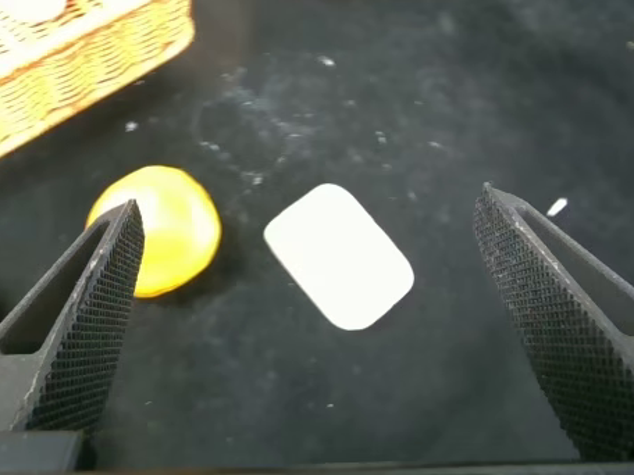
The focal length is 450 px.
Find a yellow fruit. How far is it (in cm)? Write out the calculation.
Pixel: (180, 217)
Edges: (125, 177), (193, 277)
Size in pixels = sqrt((193 - 125)**2 + (277 - 177)**2) = 121 px
Real size ~ 6.5 cm
Distance = focal length * real size / size in pixels = 450 * 6.5 / 121 = 24.2 cm
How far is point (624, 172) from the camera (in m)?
0.36
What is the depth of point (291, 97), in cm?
33.2
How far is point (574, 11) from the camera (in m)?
0.42
